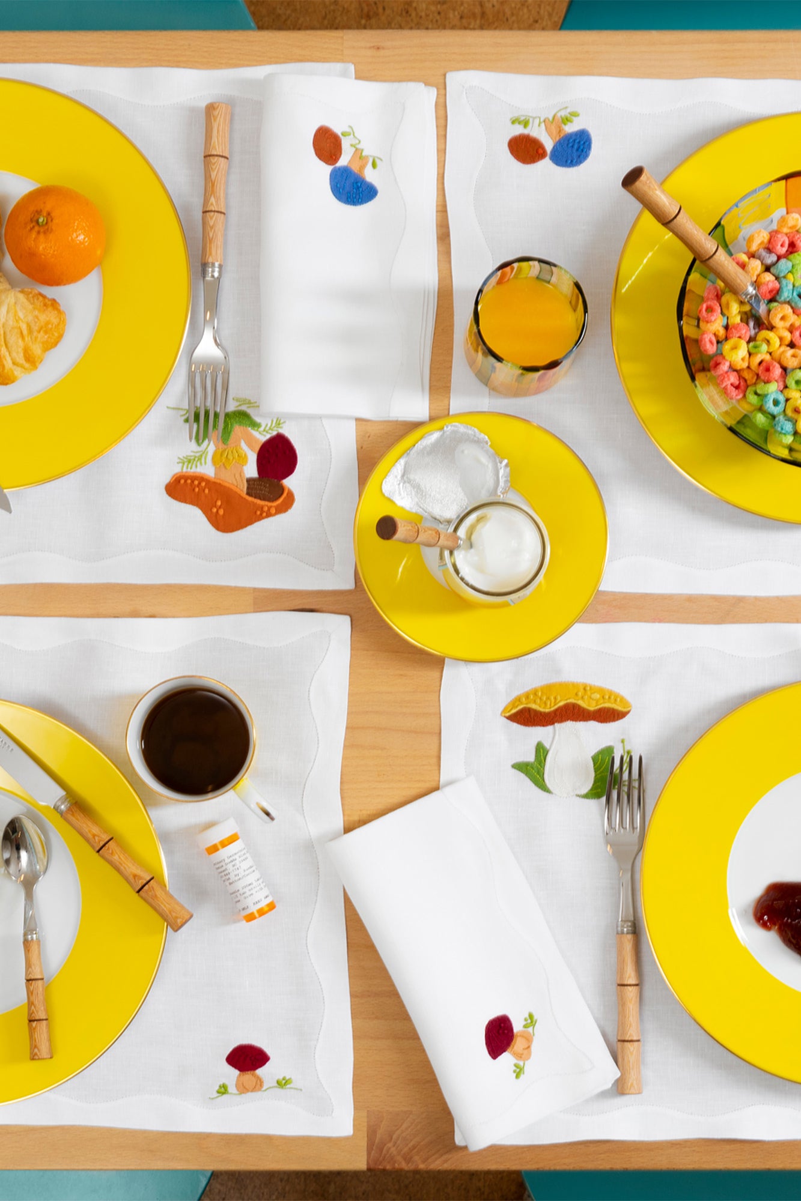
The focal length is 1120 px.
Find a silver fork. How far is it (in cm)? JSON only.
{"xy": [211, 271], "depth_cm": 70.8}
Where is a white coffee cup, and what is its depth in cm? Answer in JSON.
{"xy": [232, 784], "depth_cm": 67.7}
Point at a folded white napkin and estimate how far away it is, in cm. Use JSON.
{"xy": [473, 962], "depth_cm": 69.8}
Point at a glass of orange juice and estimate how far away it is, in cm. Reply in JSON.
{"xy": [526, 326], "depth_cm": 68.7}
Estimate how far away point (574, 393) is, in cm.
71.9
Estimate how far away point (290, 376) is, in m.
0.704
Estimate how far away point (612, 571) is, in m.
0.717
